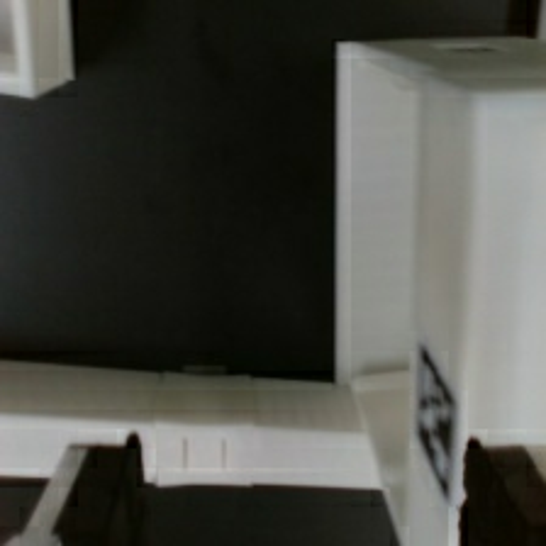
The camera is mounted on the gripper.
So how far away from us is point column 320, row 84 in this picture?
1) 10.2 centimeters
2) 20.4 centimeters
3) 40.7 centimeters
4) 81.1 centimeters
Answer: 2) 20.4 centimeters
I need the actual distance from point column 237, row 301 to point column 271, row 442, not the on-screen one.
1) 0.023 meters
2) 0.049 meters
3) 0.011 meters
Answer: 2) 0.049 meters
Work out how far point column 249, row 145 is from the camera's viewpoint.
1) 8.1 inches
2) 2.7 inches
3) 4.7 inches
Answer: 1) 8.1 inches
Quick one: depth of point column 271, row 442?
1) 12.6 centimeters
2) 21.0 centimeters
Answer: 2) 21.0 centimeters
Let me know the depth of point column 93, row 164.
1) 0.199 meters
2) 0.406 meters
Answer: 1) 0.199 meters
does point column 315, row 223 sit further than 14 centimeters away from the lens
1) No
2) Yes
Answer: 2) Yes
